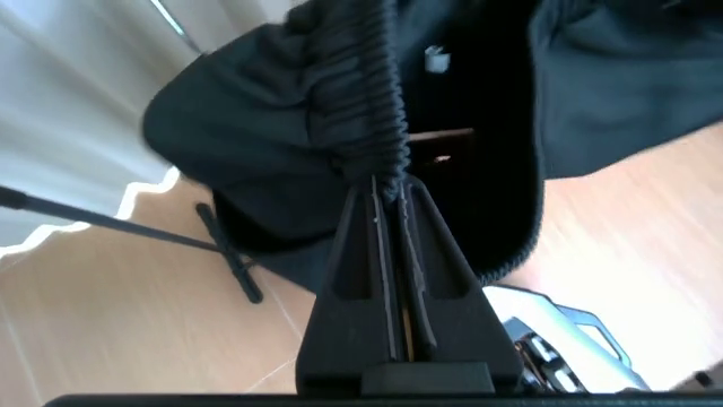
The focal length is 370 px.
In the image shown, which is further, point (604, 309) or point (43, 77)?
point (604, 309)

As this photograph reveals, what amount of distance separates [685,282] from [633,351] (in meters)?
0.266

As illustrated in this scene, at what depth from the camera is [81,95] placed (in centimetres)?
84.3

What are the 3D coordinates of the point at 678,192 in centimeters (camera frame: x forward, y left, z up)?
(114.8, -101.3, 3.7)

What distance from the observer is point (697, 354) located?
104.6cm

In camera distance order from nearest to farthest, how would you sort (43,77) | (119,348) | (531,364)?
(43,77), (531,364), (119,348)

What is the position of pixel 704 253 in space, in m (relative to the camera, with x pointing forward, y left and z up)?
(1.102, -1.051, -0.150)

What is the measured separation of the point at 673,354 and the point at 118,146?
171.2 centimetres

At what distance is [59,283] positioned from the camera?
4.157 feet

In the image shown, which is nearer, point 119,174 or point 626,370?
point 626,370

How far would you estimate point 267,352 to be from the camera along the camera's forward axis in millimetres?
1161

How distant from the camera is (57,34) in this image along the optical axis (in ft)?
2.319

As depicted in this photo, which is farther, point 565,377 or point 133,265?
point 133,265

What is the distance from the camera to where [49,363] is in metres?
1.210

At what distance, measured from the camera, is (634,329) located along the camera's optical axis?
3.532ft

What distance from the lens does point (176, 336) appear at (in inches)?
47.01

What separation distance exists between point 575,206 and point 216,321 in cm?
122.4

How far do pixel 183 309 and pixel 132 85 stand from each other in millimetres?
717

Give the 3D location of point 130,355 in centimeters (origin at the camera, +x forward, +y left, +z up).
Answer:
(119.3, 75.3, -49.8)

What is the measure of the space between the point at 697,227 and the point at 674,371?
438 millimetres

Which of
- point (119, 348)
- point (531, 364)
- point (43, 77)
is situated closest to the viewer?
point (43, 77)

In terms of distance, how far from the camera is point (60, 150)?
3.065ft

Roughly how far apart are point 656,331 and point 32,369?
1.985 meters
